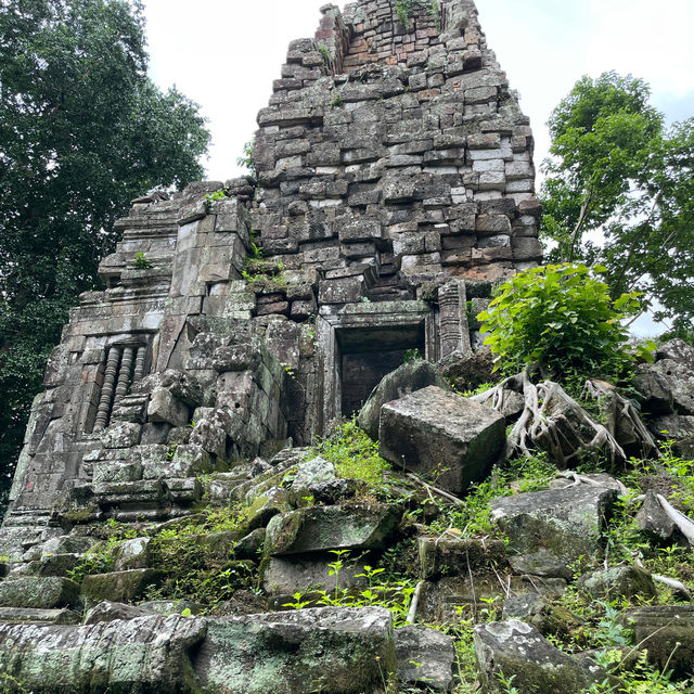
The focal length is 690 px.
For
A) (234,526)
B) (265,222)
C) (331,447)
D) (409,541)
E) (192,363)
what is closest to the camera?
(409,541)

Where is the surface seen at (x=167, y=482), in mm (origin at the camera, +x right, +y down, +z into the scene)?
(-1491, 1122, 5742)

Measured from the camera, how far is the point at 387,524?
3.71 meters

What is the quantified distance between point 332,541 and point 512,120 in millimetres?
9891

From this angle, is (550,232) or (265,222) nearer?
(265,222)

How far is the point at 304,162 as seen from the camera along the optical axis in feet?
39.7

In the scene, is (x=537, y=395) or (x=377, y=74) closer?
(x=537, y=395)

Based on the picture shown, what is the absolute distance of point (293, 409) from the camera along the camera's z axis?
9.29 m

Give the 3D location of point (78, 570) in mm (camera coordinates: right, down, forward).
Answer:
(-1742, 1453, 4484)

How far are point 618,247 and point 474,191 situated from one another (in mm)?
6913

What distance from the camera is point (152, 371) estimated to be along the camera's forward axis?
1018 centimetres

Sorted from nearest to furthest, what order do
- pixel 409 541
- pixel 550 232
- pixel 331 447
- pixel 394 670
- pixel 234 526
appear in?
pixel 394 670
pixel 409 541
pixel 234 526
pixel 331 447
pixel 550 232

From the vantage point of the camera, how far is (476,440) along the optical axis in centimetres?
439

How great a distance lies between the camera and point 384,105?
40.6ft

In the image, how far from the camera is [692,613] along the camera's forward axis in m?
2.39

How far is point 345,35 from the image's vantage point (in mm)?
15203

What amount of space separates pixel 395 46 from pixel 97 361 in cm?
947

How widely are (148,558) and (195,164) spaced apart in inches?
710

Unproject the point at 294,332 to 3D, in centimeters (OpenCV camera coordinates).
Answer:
(-73, -20, 963)

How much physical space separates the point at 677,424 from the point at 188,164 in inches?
710

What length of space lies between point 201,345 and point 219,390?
0.90 metres

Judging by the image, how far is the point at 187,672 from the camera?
2.36 meters

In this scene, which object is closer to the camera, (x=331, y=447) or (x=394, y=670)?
(x=394, y=670)
